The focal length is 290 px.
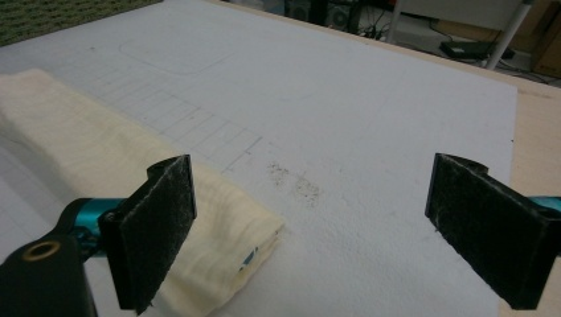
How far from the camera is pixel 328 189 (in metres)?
0.21

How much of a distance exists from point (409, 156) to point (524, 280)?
19.0 centimetres

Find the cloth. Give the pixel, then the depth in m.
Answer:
(99, 159), 0.199 m

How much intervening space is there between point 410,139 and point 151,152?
0.713 ft

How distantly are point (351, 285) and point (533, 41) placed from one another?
8.074 ft

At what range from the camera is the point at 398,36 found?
2103 mm

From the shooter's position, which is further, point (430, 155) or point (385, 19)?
point (385, 19)

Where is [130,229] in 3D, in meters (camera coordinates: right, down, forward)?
(-0.033, 0.016, 0.063)

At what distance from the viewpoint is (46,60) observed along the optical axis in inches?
14.00

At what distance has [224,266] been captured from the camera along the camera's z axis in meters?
0.14

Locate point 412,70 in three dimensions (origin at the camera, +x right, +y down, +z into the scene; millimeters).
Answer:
(166, -111, 357)

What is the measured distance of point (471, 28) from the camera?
2065mm

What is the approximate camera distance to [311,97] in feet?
1.00

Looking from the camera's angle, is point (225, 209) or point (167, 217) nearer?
point (167, 217)

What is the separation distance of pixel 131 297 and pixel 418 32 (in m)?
2.58

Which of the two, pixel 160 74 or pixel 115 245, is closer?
pixel 115 245

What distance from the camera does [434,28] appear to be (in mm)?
2237

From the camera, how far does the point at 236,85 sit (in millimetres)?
321
